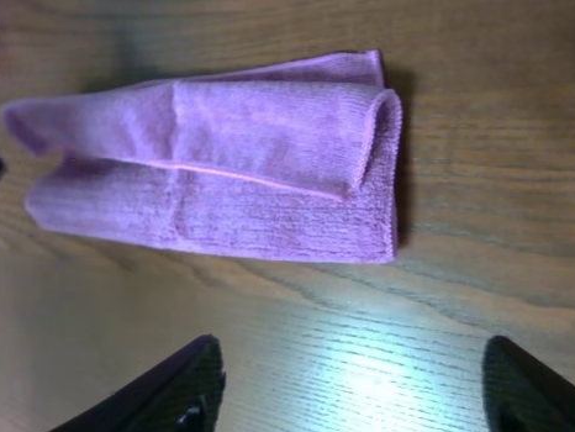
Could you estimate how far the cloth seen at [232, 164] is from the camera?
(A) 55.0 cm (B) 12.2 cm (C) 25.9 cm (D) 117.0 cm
C
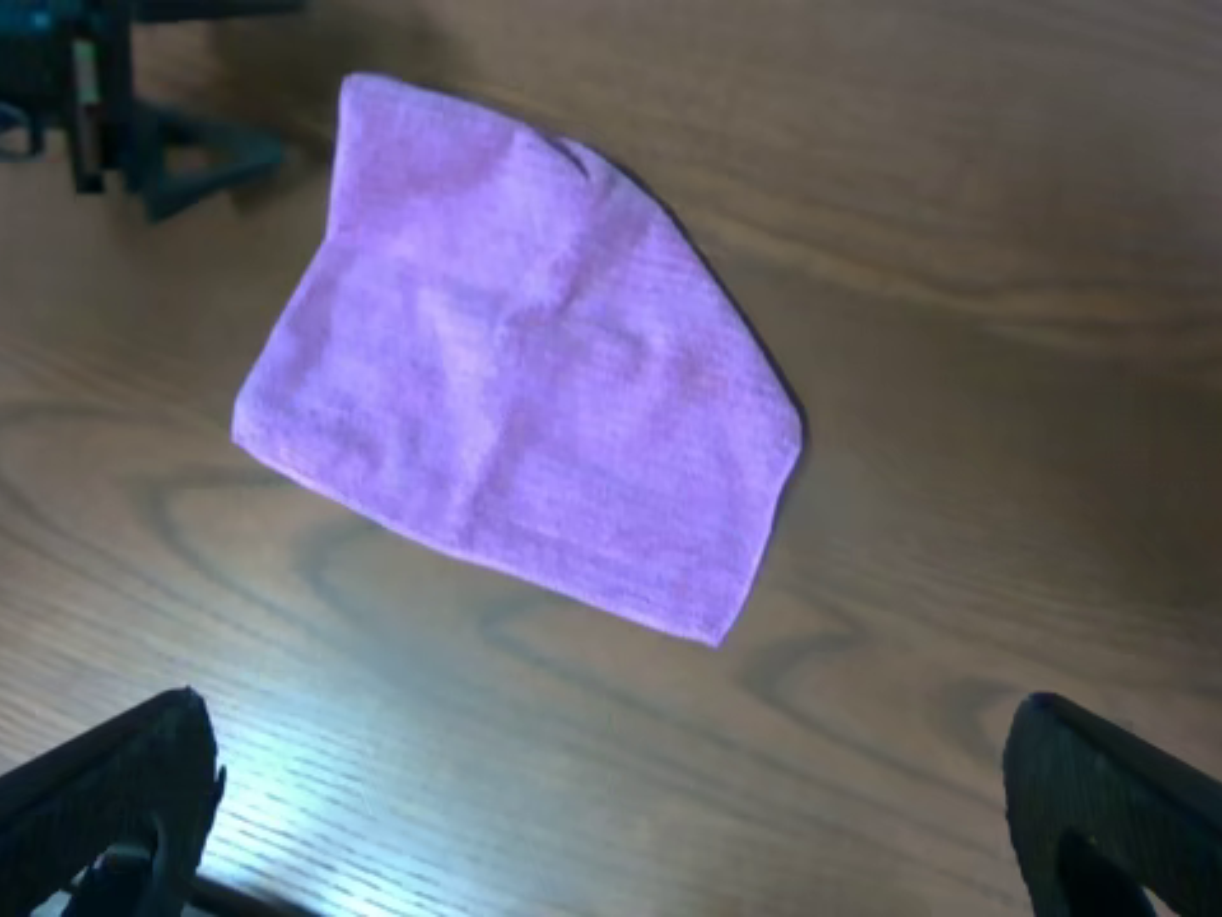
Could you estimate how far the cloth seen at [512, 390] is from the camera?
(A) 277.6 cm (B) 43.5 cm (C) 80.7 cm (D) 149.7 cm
B
